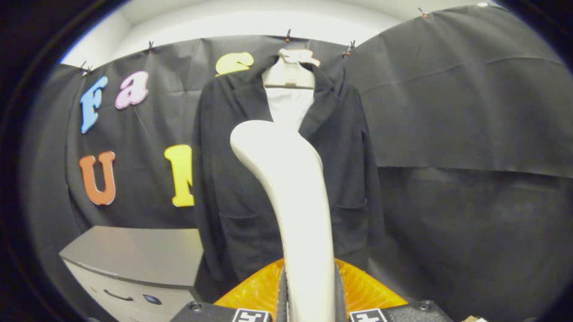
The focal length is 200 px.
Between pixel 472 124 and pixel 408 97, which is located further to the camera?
pixel 408 97

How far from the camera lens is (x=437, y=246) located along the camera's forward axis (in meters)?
0.35

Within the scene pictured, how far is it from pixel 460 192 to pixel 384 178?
25.8cm

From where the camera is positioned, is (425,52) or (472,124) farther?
(425,52)

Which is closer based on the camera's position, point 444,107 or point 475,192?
point 475,192

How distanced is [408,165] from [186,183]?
0.72 metres

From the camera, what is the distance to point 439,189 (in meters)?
0.36

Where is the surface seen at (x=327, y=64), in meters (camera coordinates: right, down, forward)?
(0.158, -0.501, 0.760)

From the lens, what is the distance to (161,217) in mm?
636

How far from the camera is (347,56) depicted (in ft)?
2.25

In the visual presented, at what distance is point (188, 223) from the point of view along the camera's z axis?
2.145ft

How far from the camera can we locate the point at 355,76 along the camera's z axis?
651 millimetres

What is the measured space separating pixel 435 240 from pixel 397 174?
0.24m

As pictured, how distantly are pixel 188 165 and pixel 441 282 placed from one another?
3.006ft

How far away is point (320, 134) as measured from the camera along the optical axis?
296 mm

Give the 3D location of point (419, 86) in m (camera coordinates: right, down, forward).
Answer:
(0.333, -0.242, 0.391)

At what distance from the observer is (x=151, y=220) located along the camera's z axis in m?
0.62
